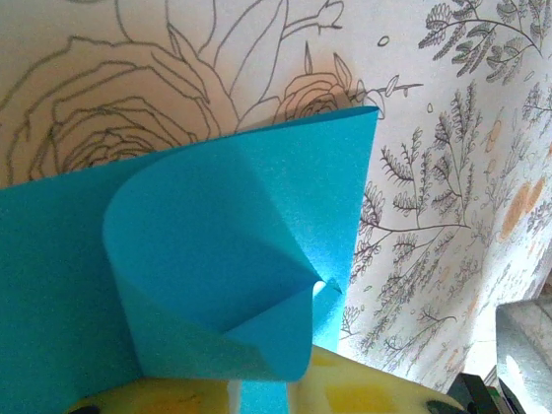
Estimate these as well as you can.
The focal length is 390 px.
(1) Is the separation between the teal paper sheet at (221, 233) and the tool tip below 2cm?
1: Yes 2: No
Solution: 2
